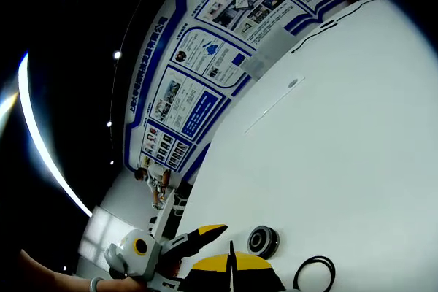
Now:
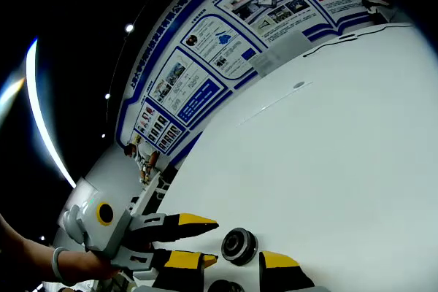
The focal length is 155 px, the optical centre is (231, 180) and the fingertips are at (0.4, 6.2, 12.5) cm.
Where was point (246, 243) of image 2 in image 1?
[268, 238]
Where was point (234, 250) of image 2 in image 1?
[259, 245]
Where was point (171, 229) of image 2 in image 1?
[195, 241]
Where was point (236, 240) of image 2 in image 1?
[259, 237]
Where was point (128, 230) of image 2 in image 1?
[161, 255]
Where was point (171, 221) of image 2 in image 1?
[193, 234]
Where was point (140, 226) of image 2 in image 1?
[169, 248]
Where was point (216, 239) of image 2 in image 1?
[241, 241]
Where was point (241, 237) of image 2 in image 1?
[264, 234]
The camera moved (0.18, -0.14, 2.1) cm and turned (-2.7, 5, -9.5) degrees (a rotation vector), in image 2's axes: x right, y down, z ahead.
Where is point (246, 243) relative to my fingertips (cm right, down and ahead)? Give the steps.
In image 1: (268, 238)
Lens distortion: too large to triangulate
Depth: about 15.1 cm
Right of the camera: about 1.5 cm
Down from the camera: about 6.5 cm
Offset = (right, down, depth) - fingertips = (1.5, 6.5, 15.1) - (0.4, 6.2, 12.5) = (1.1, 0.3, 2.6) cm
Is that point where the fingertips would close? no
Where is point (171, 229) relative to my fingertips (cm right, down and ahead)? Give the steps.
In image 1: (195, 241)
Lens distortion: small
With the camera's turn undone = (195, 241) rotated by (2.7, -5, 9.5) degrees = (172, 226)
Disparity in y = 226 - 229 = -3 px, too small to triangulate
Depth: about 16.9 cm
Right of the camera: about -7.2 cm
Down from the camera: about 5.9 cm
Offset = (right, down, depth) - fingertips = (-7.2, 5.9, 16.9) - (0.4, 6.2, 12.5) = (-7.6, -0.3, 4.4) cm
Is that point where the fingertips would close? no
